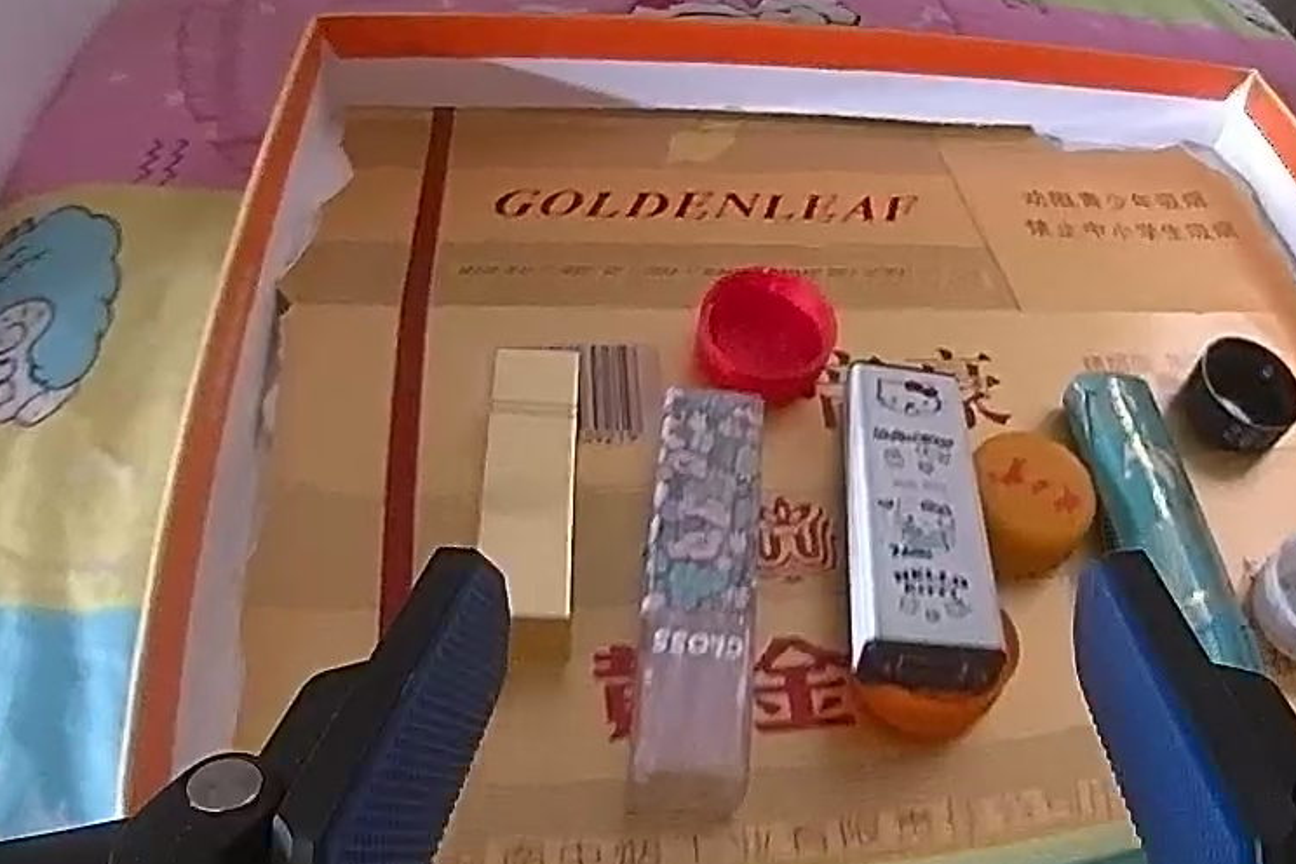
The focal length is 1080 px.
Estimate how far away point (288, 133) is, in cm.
24.4
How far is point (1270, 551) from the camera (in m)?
0.230
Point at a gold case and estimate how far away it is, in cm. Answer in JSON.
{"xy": [532, 486], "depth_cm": 19.0}
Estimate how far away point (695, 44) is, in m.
0.299
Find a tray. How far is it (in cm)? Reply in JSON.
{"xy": [1113, 269], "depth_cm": 29.2}
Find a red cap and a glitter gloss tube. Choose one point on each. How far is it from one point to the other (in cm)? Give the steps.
Red cap: at (765, 328), depth ≈ 24.0 cm
Glitter gloss tube: at (697, 573), depth ≈ 18.2 cm
Gap in the image plane ≈ 4.2 cm
Depth gap = 24.0 - 18.2 = 5.8 cm
Straight-line distance = √(gap in the image plane² + depth gap²) = √(4.2² + 5.8²) = 7.2 cm
